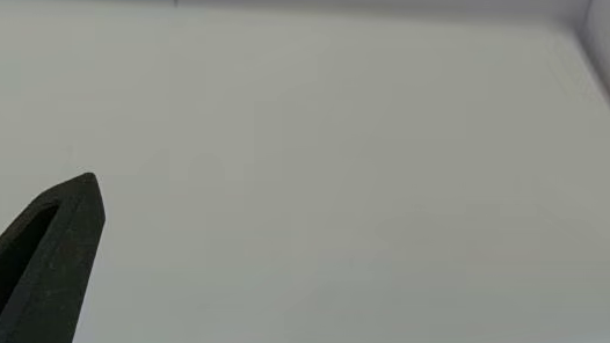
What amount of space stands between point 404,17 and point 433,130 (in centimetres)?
19.0

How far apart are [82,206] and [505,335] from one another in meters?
0.297

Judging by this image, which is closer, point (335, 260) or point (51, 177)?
point (335, 260)

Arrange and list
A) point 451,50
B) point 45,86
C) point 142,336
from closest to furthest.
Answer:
1. point 142,336
2. point 45,86
3. point 451,50

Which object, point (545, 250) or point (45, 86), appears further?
point (45, 86)

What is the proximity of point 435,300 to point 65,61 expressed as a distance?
363mm

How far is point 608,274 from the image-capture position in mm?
409

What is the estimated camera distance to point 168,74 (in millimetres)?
584

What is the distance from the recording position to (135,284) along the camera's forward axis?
1.291ft

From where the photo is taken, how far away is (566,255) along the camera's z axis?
0.422m

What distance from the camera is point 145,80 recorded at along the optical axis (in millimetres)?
576

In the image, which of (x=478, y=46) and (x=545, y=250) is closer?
(x=545, y=250)

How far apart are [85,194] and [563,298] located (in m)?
0.329

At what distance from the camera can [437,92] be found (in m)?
0.574

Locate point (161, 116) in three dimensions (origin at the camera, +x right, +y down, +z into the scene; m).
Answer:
(-0.100, -0.038, 0.533)

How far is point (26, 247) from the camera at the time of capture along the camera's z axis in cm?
10.6

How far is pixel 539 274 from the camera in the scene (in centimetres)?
40.8

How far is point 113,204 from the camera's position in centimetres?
44.9

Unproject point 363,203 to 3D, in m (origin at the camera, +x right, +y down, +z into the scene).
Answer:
(0.036, 0.020, 0.456)

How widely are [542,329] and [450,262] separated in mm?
64

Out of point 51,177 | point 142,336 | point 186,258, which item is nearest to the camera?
point 142,336

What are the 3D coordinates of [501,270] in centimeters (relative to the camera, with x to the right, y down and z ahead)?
(10.9, 5.5, 40.9)

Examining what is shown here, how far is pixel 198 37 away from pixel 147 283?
0.299m
